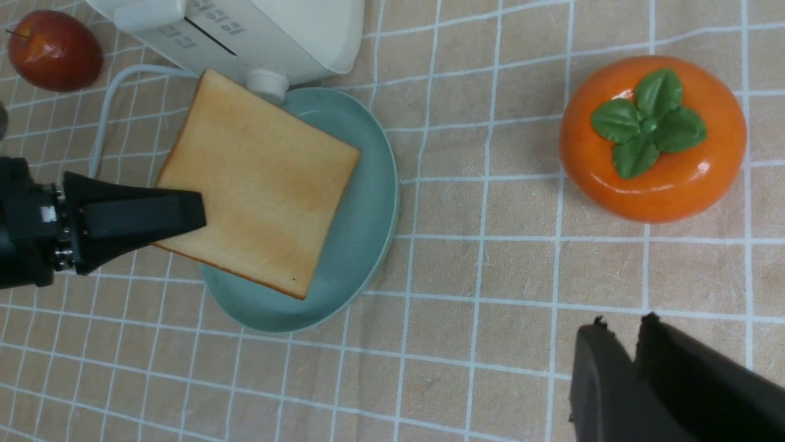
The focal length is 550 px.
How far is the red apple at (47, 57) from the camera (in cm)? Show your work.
Physical size ≈ 8.2 cm
Edges: (23, 78), (86, 27)
Size in pixels = √((86 - 23)² + (78 - 27)²) = 81 px
Depth = focal length × physical size / size in pixels = 550 × 8.2 / 81 = 55.7 cm
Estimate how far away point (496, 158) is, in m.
0.371
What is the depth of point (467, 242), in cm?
36.8
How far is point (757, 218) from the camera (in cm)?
29.2
